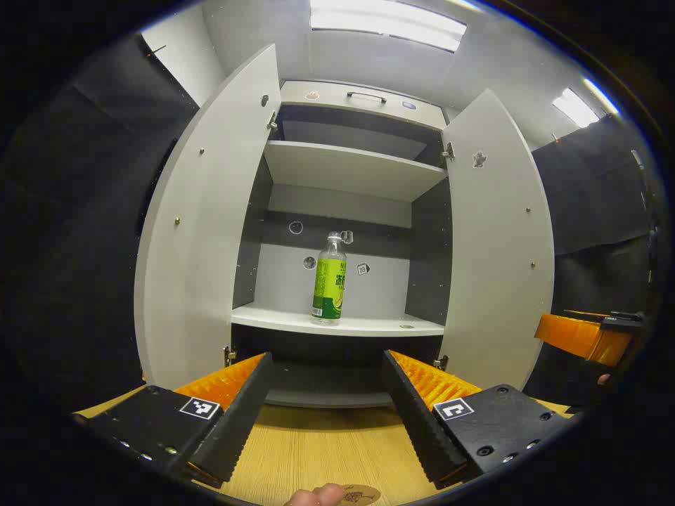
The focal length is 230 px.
For this image, determine the depth of the small tag at 363,269. Give it in centimeters. Use a full sentence.
Looking through the camera, the small tag at 363,269 is about 67.1 cm away.
I'm wondering how far the point at 453,133 is from the bottle at 329,280. Give it in centimeters. Use a full sentence.
In the real scene, the bottle at 329,280 and the point at 453,133 are separated by 51.7 cm, point to point.
Report the depth value at the bottle at 329,280. Give it in centimeters. Use a full sentence.
The bottle at 329,280 has a depth from the camera of 42.9 cm.
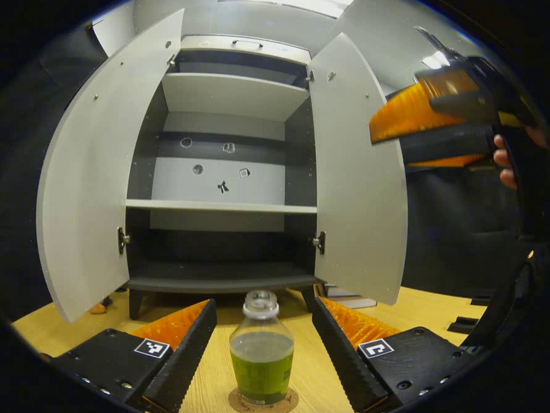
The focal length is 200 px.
For this image, determine the depth of the point at 241,253. Give it in centimeters. Use a full sentence.
Looking through the camera, the point at 241,253 is about 63.6 cm away.
I'm wondering how far the bottle at 262,351 is from the point at 144,228. Give it in centimeters. Use a full sentence.
In the real scene, the point at 144,228 and the bottle at 262,351 are separated by 51.2 cm, point to point.
Report the depth value at the bottle at 262,351. Give it in centimeters. Use a full sentence.
The bottle at 262,351 has a depth from the camera of 11.6 cm.
